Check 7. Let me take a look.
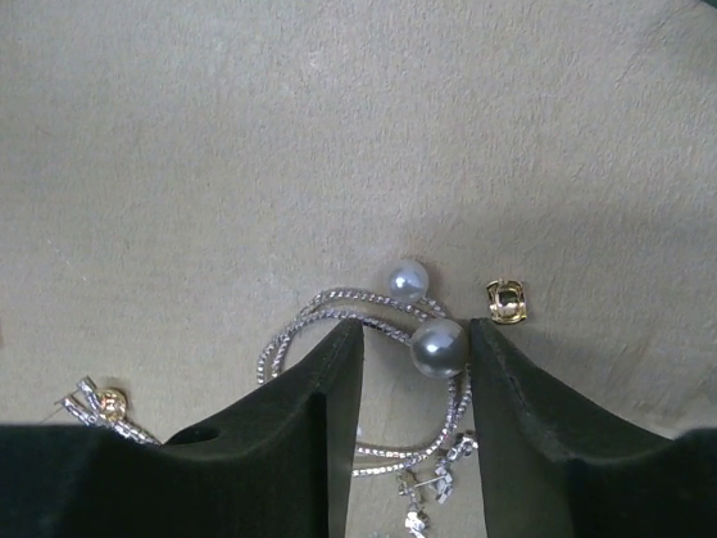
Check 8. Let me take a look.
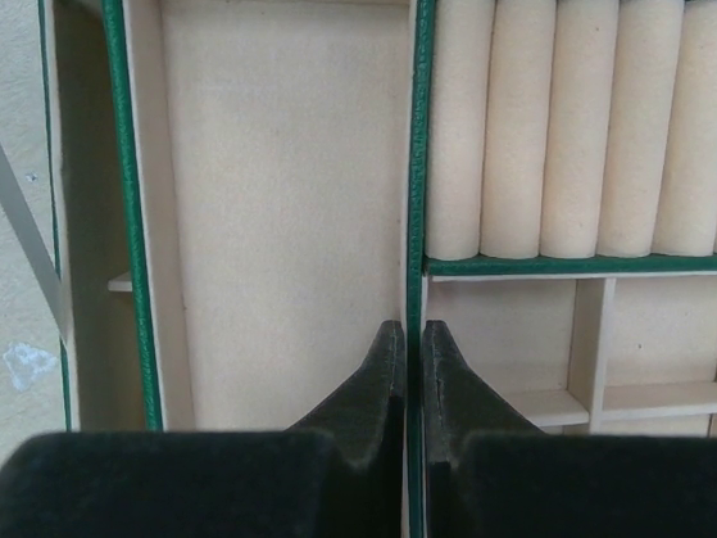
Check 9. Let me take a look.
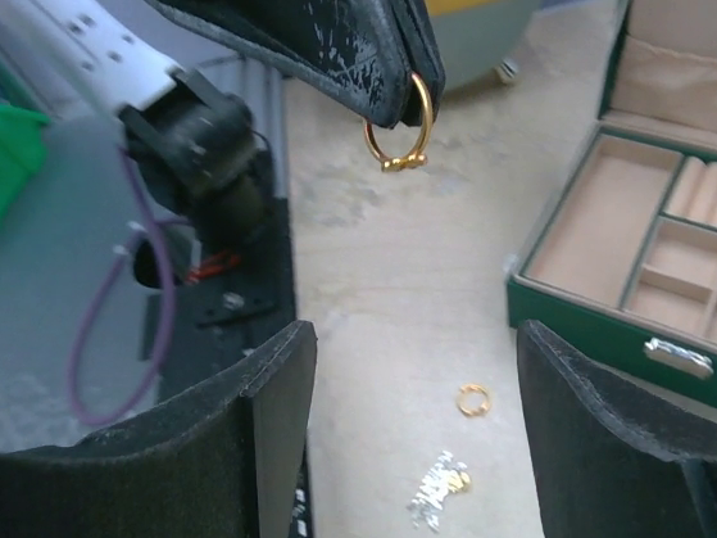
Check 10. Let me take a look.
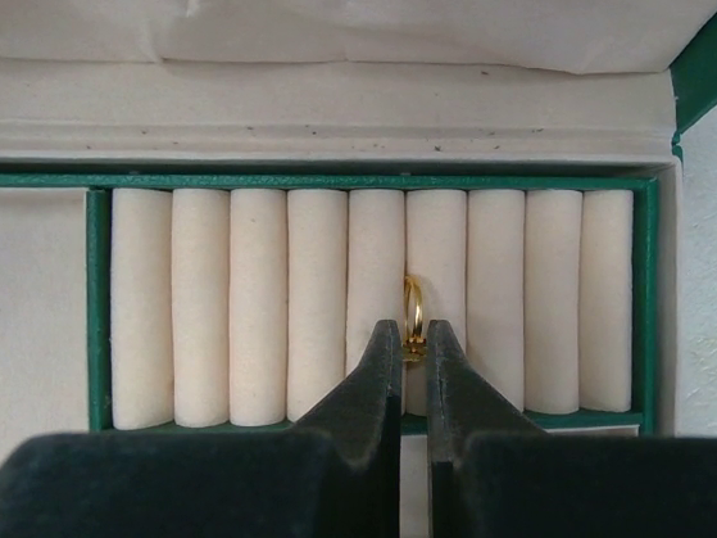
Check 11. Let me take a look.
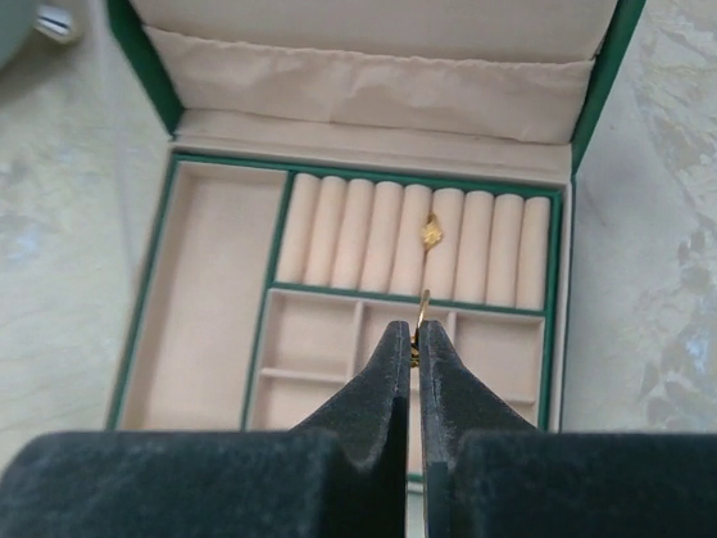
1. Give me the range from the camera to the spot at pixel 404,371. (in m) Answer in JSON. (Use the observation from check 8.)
{"estimate_m": 0.104}
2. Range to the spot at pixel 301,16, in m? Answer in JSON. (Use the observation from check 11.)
{"estimate_m": 0.257}
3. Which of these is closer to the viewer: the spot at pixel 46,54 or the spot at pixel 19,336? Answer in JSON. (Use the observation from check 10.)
{"estimate": "spot at pixel 46,54"}
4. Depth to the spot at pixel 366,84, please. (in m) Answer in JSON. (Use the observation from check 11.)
{"estimate_m": 0.279}
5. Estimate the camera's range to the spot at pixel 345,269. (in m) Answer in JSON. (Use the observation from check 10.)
{"estimate_m": 0.151}
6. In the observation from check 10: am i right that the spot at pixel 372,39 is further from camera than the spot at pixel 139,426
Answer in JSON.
{"estimate": false}
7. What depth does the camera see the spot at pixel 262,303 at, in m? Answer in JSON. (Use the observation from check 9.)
{"estimate_m": 0.464}
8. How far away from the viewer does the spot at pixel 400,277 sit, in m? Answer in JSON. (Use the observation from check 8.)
{"estimate_m": 0.151}
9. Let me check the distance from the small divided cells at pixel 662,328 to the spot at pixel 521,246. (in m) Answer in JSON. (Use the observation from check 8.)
{"estimate_m": 0.057}
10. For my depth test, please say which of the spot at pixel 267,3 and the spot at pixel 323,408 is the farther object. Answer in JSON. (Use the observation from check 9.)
{"estimate": "spot at pixel 323,408"}
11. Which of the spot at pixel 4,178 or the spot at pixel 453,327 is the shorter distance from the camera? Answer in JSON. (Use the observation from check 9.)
{"estimate": "spot at pixel 453,327"}
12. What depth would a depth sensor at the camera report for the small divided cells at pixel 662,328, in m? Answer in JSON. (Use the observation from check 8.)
{"estimate_m": 0.152}
